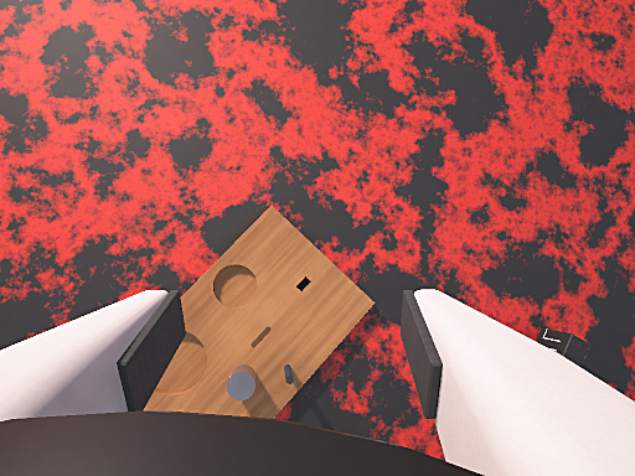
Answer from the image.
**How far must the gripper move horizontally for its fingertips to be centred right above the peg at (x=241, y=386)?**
approximately 6.9 cm

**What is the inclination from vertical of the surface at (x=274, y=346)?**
approximately 90°

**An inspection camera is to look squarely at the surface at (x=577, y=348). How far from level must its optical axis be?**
approximately 90°

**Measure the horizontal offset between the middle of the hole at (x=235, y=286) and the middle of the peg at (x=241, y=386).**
approximately 6.9 cm

